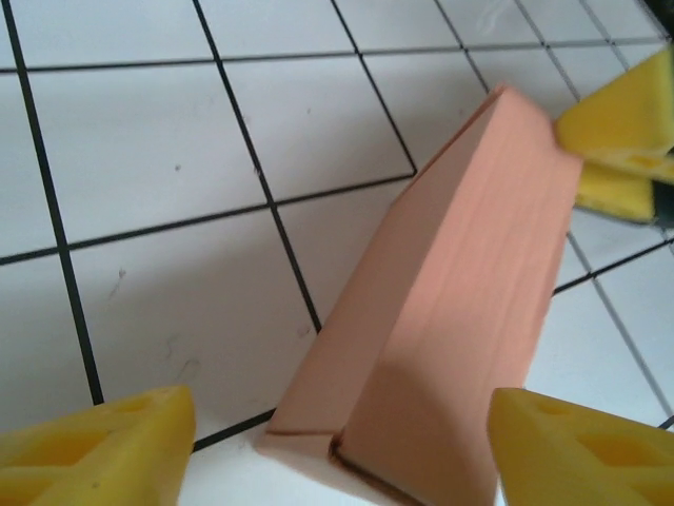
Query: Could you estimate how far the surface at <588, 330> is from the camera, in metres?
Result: 0.266 m
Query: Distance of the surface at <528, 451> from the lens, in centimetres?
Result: 7.7 cm
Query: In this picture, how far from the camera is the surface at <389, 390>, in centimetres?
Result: 10.3 cm
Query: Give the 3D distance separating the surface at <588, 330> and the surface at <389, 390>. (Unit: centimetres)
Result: 22.2 cm
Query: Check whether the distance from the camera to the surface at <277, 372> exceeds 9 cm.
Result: Yep
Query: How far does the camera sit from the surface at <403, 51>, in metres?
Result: 0.308 m
